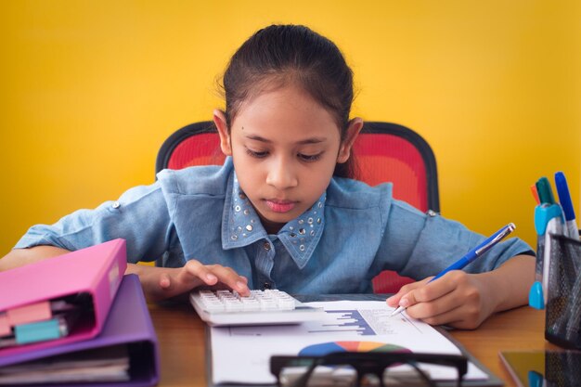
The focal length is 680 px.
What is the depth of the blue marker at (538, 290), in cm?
63.4
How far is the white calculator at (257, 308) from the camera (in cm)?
63.2
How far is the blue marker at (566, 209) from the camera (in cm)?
65.0
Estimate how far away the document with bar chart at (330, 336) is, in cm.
60.7
